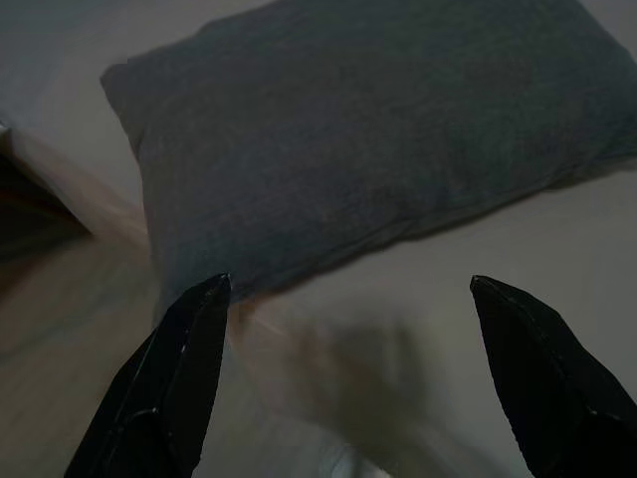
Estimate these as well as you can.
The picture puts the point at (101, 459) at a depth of 0.060 metres.
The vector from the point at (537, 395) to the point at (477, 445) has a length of 0.201 metres.
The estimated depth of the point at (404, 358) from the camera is 0.273 metres.
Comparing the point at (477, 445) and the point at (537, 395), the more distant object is the point at (477, 445).
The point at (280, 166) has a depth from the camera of 0.234 metres.
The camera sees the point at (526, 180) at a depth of 0.253 metres.
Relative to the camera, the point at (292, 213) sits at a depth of 0.222 metres.
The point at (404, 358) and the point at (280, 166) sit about 0.152 metres from each other.
